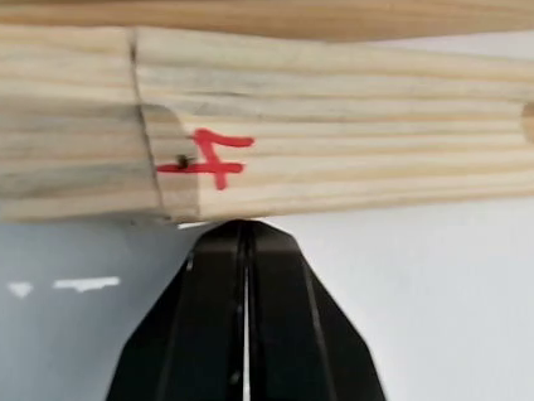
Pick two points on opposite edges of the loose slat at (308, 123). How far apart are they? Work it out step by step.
Real size ~ 3.9 cm
Edge pixels: (307, 210), (309, 41)
Size in the image = sqrt((309 - 307)**2 + (210 - 41)**2) = 169 px
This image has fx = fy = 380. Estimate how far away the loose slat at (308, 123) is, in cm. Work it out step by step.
Depth = focal length * real size / size in the image = 380 * 3.9 / 169 = 8.8 cm
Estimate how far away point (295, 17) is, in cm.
9.6
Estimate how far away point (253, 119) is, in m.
0.086
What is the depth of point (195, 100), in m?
0.081
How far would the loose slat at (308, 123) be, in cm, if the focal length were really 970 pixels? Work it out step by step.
Depth = focal length * real size / size in the image = 970 * 3.9 / 169 = 22.4 cm
